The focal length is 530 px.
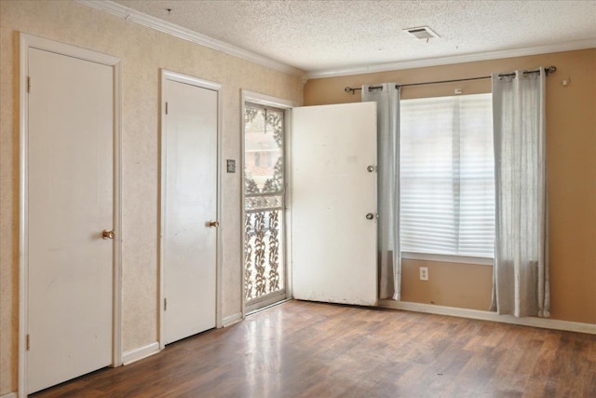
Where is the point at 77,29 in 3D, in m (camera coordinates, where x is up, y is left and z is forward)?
(1.05, 1.36, 3.25)

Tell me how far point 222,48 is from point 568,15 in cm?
264

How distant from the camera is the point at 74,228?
324 centimetres

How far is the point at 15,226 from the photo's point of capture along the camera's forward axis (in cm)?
293

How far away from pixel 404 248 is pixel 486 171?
1060mm

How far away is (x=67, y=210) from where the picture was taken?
3.19 metres

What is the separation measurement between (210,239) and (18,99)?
74.3 inches

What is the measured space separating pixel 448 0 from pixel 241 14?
4.52 ft

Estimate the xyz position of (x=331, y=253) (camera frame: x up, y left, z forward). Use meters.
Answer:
(-0.55, -0.34, 5.32)

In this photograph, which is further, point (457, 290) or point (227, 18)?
point (457, 290)

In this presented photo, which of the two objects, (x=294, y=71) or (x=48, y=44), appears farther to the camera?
(x=294, y=71)

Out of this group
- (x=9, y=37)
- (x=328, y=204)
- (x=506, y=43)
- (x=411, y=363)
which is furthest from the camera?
(x=328, y=204)

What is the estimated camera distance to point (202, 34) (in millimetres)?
4129

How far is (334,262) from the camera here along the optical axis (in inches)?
209

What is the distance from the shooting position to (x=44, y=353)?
3.09 m

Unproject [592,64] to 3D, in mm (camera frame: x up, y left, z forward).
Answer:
(1108, -2436, 4355)

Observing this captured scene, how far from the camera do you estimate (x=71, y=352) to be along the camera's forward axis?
10.6 ft

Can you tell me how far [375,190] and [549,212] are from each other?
154cm

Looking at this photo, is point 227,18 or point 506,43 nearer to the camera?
point 227,18

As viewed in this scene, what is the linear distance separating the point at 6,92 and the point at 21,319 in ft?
4.13

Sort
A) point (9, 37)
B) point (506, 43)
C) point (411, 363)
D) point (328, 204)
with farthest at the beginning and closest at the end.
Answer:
point (328, 204) → point (506, 43) → point (411, 363) → point (9, 37)

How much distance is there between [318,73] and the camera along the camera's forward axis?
558cm

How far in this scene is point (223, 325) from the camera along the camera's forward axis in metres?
4.52
